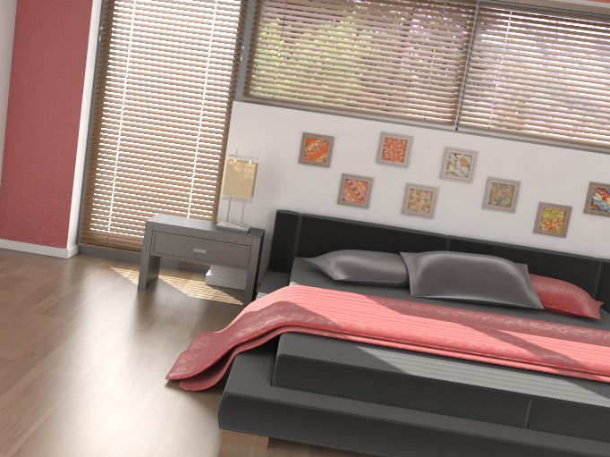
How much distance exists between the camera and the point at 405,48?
5.25m

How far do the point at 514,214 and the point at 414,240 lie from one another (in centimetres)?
68

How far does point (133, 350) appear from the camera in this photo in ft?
11.8

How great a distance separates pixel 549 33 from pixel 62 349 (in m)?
3.68

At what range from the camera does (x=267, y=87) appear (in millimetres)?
5279

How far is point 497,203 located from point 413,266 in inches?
36.8

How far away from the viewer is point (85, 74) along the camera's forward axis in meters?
5.13

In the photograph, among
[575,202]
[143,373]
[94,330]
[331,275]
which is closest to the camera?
[143,373]

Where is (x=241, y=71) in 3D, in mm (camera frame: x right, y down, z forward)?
(-429, -1046, 5307)

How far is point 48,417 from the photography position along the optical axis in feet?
8.97

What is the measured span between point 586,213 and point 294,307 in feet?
8.11

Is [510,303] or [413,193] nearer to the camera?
[510,303]

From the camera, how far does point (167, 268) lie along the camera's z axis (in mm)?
5457

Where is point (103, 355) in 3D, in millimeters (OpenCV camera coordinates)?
(-898, 566, 3468)

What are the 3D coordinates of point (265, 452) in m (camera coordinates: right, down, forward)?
(-0.14, 0.78, 2.75)

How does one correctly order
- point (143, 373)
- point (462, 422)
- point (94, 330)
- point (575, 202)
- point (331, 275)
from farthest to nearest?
point (575, 202)
point (331, 275)
point (94, 330)
point (143, 373)
point (462, 422)

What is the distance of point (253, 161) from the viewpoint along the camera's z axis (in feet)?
16.7

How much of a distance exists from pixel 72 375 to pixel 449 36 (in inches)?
133

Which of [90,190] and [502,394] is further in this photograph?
[90,190]

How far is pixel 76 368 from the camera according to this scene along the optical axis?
3257mm

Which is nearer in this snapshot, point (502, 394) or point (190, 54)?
point (502, 394)

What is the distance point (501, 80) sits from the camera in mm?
5262

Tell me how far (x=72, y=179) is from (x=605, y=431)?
12.0ft
